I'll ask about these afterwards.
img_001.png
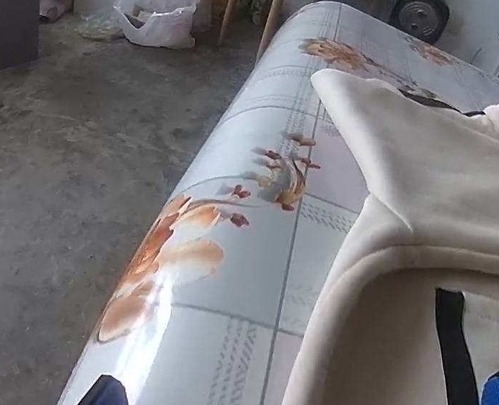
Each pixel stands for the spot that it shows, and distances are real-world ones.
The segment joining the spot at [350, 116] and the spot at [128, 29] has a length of 1.36 m.
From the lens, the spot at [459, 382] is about 0.18 m away.
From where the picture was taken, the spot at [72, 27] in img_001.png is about 1.52 m away.
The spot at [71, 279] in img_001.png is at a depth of 0.75 m.
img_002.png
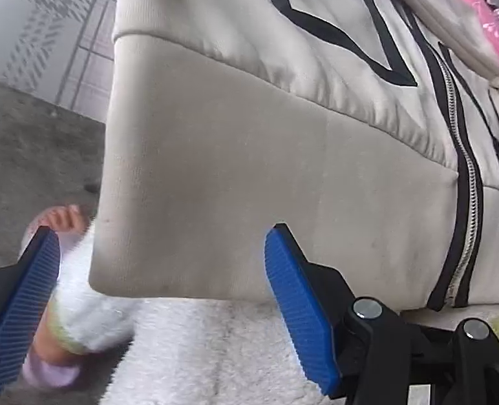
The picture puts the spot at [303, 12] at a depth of 0.20 m.
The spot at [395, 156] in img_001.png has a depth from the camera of 0.29 m.
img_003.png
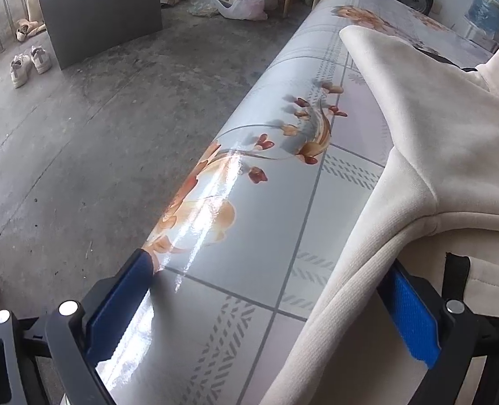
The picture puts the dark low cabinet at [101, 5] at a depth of 0.81 m.
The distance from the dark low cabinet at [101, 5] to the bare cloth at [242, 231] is 1.26 m.
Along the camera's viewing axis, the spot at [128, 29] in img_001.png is 1.45 m out.
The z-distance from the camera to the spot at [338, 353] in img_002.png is 0.08 m.
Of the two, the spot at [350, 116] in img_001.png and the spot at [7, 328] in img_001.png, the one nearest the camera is the spot at [350, 116] in img_001.png.
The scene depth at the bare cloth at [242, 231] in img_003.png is 0.12 m.
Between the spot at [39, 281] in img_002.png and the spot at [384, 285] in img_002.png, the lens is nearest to the spot at [39, 281] in img_002.png.
